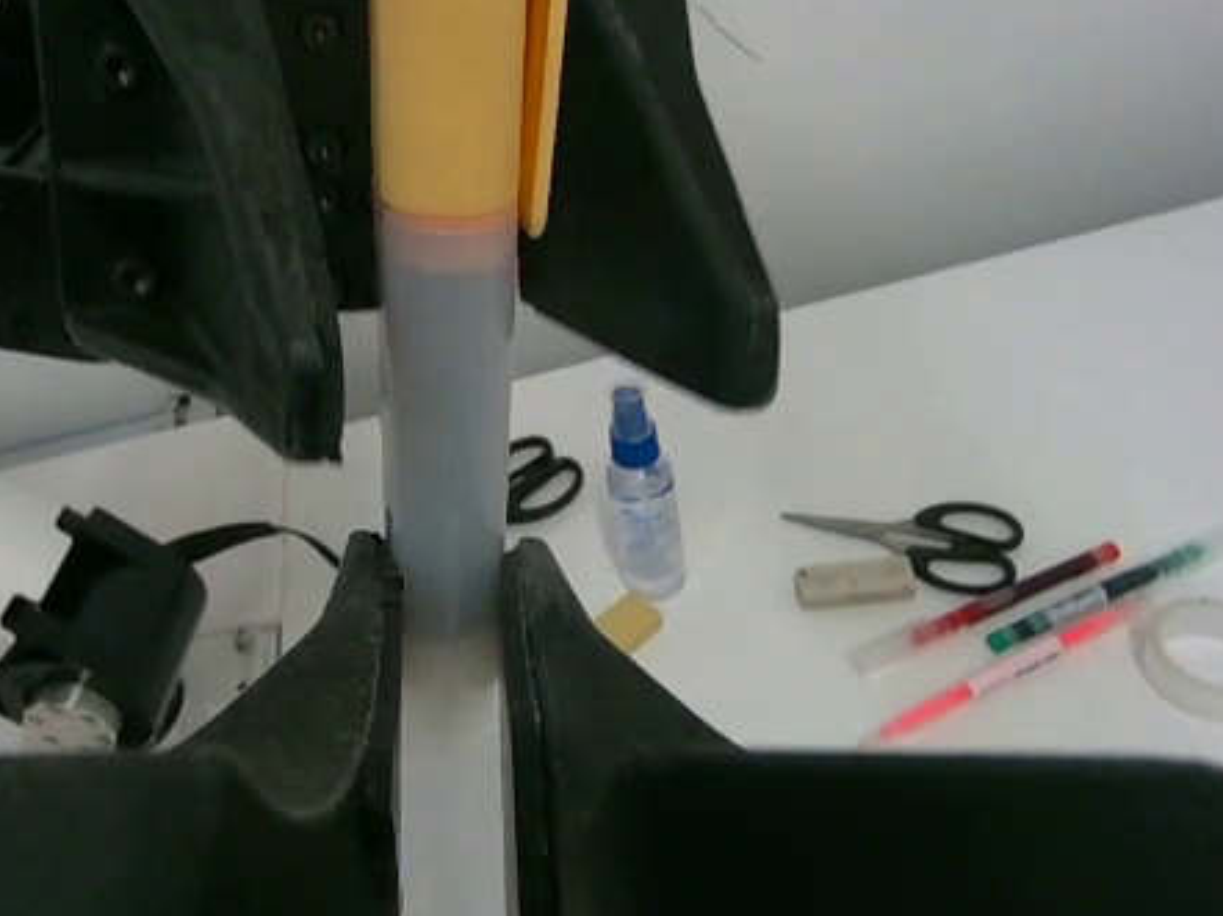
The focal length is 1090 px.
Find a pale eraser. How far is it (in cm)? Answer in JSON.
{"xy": [853, 585], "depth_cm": 52.7}
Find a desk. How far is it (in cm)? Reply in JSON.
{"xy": [1152, 322], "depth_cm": 63.3}
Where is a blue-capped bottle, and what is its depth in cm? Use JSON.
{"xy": [640, 502], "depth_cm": 51.8}
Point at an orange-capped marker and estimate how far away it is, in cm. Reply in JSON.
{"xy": [452, 59], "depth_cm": 9.6}
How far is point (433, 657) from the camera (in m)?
0.137
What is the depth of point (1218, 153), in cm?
79.0
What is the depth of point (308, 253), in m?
0.114
